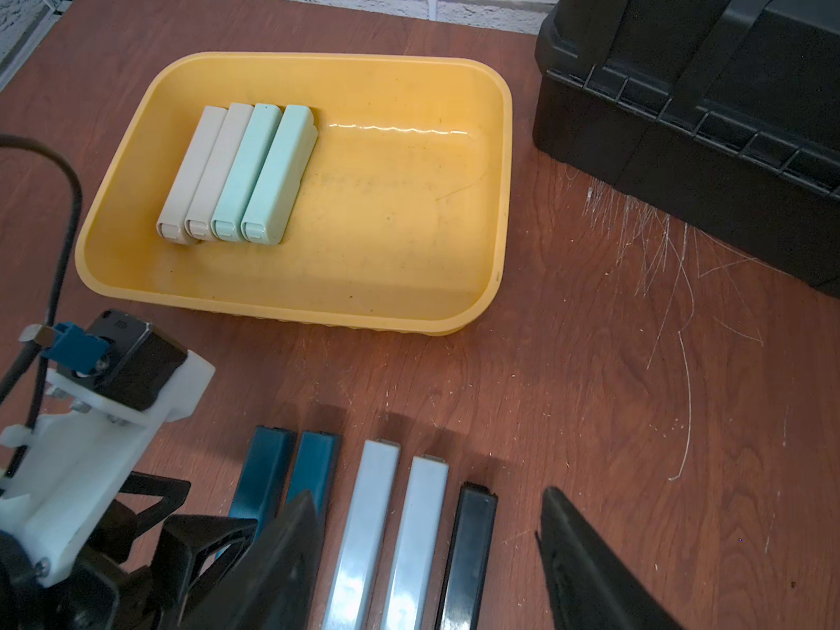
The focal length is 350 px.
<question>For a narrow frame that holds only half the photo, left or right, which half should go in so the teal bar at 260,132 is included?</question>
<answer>left</answer>
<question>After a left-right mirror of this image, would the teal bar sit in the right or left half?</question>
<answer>right</answer>
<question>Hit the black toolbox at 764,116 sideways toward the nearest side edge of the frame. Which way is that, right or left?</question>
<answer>right</answer>
